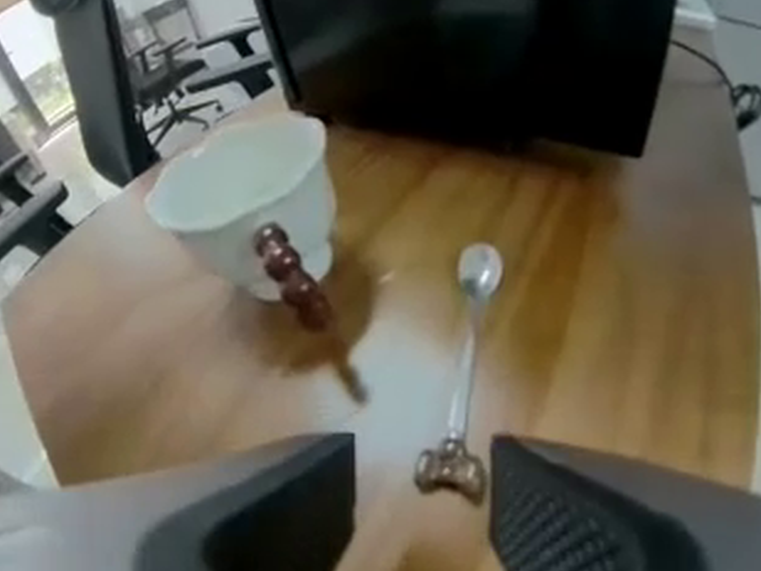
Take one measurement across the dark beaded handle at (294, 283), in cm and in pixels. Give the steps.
Physical size ≈ 4.9 cm
Endpoints: (262, 235), (325, 329)
Size in the image = √((325 - 262)² + (329 - 235)²) = 113 px
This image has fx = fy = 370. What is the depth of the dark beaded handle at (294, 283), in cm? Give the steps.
Distance = focal length × physical size / size in the image = 370 × 4.9 / 113 = 16.0 cm
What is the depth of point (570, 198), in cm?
25.4
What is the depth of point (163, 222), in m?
0.156
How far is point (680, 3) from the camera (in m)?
0.564
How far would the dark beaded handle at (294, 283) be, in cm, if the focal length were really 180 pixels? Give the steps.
Distance = focal length × physical size / size in the image = 180 × 4.9 / 113 = 7.8 cm
